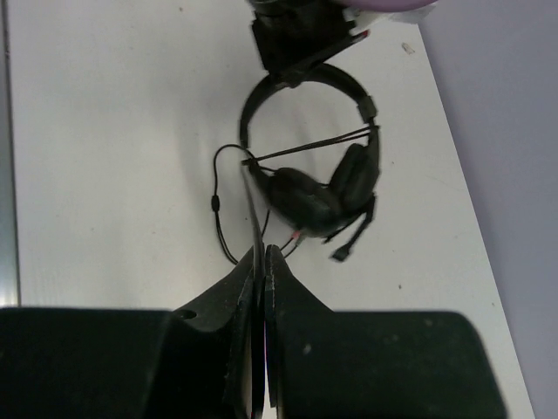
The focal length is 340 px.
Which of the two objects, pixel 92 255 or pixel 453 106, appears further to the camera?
pixel 453 106

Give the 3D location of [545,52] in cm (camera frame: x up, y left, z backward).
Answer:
(24.3, -40.1, -50.9)

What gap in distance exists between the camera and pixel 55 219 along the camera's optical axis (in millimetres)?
372

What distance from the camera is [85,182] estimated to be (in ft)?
1.290

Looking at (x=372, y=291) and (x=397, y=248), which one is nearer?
(x=372, y=291)

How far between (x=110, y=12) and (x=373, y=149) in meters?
0.398

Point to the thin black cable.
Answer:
(253, 201)

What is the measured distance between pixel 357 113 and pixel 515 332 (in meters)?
0.469

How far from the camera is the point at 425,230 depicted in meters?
0.574

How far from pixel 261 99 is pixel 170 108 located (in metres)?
0.155

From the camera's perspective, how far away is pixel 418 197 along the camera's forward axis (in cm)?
58.6

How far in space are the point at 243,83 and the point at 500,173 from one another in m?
0.461

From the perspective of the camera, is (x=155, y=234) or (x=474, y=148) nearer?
(x=155, y=234)

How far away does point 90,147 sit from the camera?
0.404 meters

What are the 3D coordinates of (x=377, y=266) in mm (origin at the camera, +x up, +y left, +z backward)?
(-79, -149, -519)

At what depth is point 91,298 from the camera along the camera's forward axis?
0.367m

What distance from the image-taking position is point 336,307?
47.6 cm

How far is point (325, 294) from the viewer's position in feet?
1.555

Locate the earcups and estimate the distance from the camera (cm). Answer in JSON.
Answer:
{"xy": [305, 196], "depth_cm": 34.2}
